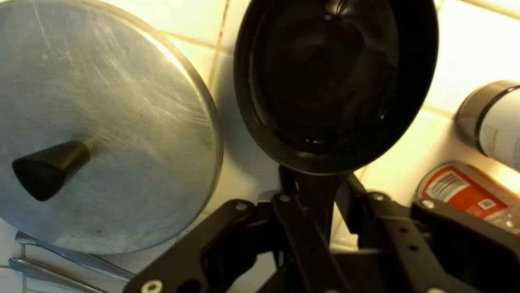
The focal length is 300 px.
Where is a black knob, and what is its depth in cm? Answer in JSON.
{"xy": [49, 169], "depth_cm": 13.3}
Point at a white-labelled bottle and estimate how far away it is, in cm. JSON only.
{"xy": [501, 124], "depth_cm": 15.4}
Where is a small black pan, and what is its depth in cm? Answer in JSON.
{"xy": [327, 86], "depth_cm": 16.0}
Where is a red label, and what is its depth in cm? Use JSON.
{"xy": [467, 195], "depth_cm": 16.8}
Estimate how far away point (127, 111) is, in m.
0.157
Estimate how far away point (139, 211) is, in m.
0.182
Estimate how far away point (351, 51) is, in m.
0.153
